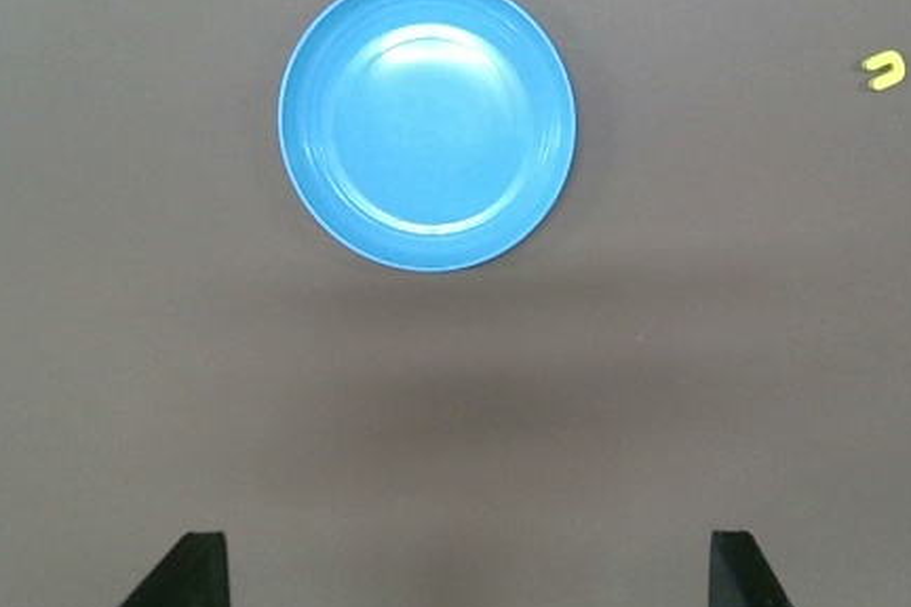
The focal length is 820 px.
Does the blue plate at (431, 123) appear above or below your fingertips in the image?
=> above
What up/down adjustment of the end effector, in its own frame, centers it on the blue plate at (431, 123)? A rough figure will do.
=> up by 0.11 meters
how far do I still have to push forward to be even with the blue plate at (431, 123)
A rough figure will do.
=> 0.41 meters
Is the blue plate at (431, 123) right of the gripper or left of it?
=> left
